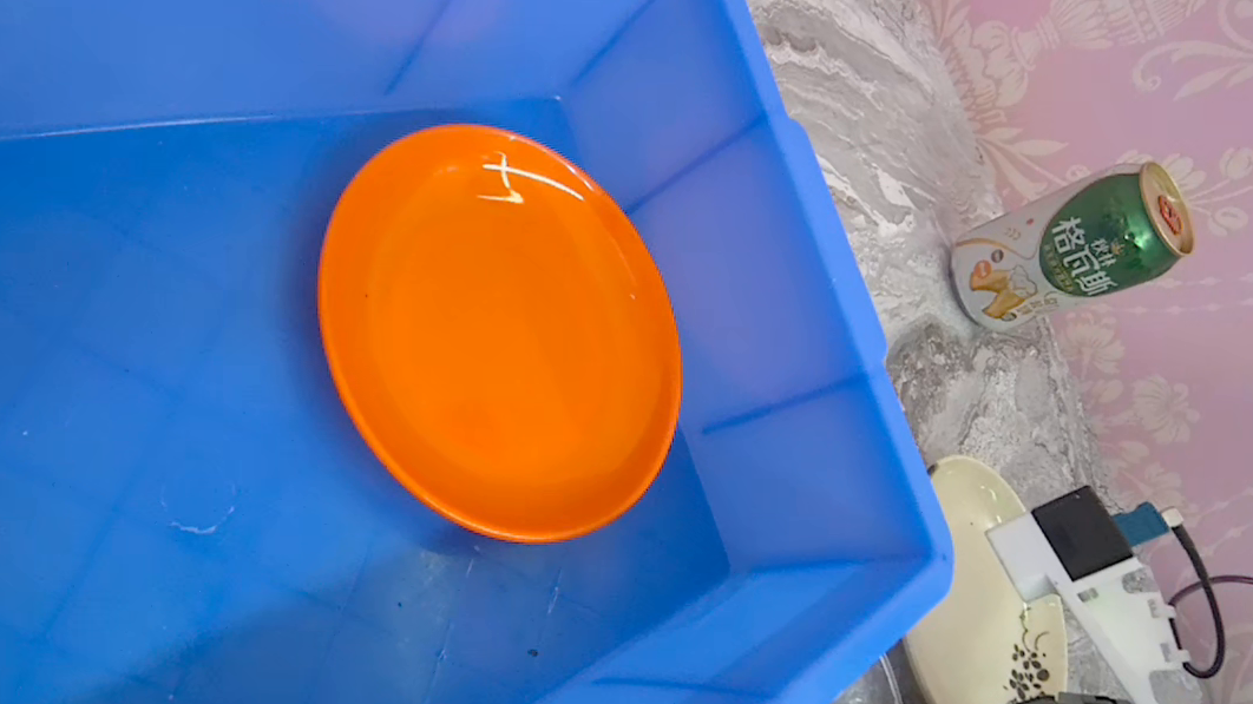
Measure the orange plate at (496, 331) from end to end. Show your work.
Actual size ≈ 14.8 cm
Edge pixels: (388, 147), (612, 521)
Apparent size = √((612 − 388)² + (521 − 147)²) = 436 px
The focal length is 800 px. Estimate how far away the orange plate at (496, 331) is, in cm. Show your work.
Distance from the camera = focal length × actual size / apparent size = 800 × 14.8 / 436 = 27.2 cm
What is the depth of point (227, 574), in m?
0.233
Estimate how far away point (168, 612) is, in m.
0.222
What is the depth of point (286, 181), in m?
0.275
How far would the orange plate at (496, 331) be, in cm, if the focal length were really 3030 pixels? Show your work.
Distance from the camera = focal length × actual size / apparent size = 3030 × 14.8 / 436 = 102.9 cm
